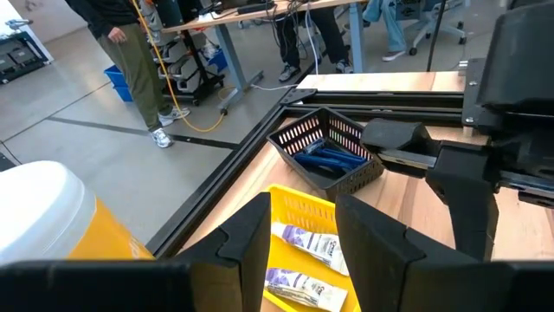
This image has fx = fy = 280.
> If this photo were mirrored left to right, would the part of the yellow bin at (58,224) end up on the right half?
Yes
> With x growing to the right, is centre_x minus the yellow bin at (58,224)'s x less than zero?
No
